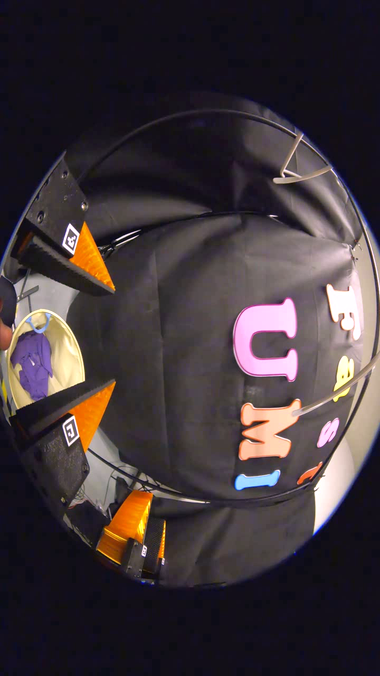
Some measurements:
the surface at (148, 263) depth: 22.1 inches
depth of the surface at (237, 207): 16.9 inches
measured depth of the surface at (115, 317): 25.3 inches
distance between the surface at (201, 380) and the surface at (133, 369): 12.6 inches
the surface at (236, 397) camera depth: 21.3 inches
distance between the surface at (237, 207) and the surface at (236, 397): 26.1 inches
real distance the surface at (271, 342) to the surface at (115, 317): 26.9 inches
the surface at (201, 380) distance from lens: 22.4 inches
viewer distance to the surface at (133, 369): 25.7 inches
